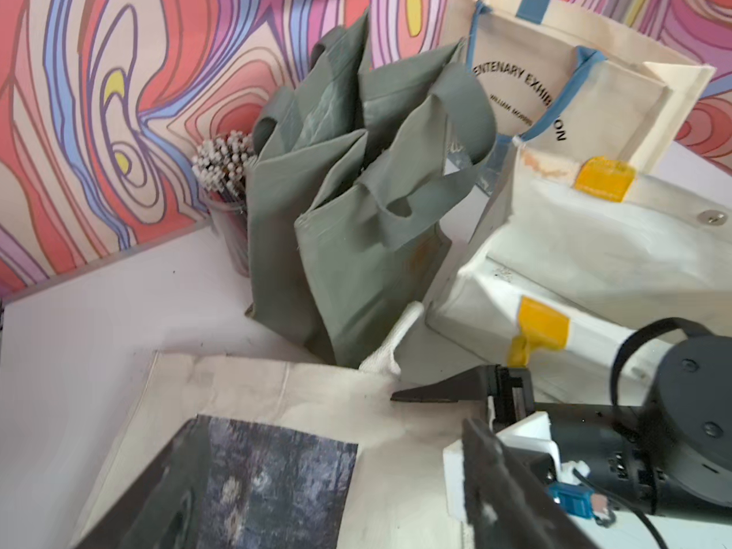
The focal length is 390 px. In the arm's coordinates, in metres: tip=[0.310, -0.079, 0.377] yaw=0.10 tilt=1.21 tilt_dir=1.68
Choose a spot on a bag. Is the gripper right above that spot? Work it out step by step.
Bag: pixel (352, 194)
Where the gripper would land: (344, 547)
Offset right in the image: about 0.014 m
Offset up in the image: about 0.178 m
Image right, in the arm's axes = (cos(yaw), sin(yaw)) = (cos(0.10), sin(0.10)) = (0.995, 0.100)
Image up, in the arm's axes = (-sin(yaw), cos(yaw)) = (-0.100, 0.995)
Move = offset right * image right + offset up * image up = 0.014 * (0.995, 0.100) + 0.178 * (-0.100, 0.995) = (-0.004, 0.179) m
New position = tip + move = (0.310, -0.079) + (-0.004, 0.179) = (0.306, 0.100) m
Length of the move = sqrt((-0.004)^2 + 0.179^2) = 0.179 m
Lined up (within 0.02 m)? 0.179 >= 0.02, so no
